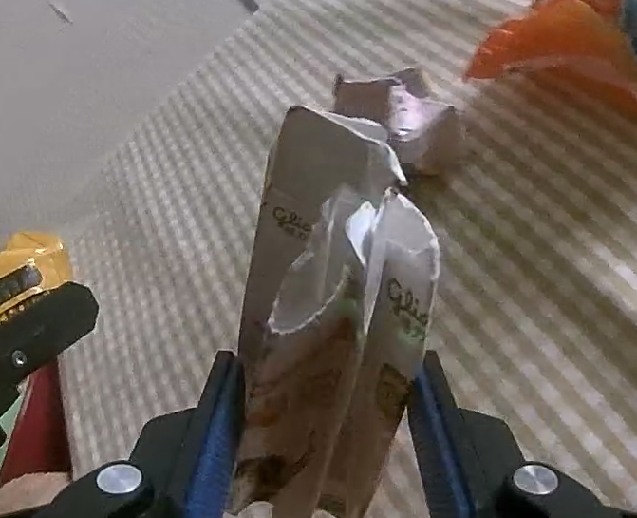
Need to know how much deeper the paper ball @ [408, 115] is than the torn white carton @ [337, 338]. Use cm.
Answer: 13.3
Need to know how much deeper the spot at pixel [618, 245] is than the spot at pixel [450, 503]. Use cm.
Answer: 11.8
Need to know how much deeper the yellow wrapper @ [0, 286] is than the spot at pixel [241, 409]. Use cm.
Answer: 6.9
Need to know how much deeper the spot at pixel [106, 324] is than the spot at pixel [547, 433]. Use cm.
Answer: 16.5
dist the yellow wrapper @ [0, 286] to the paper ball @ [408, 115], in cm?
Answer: 17.5
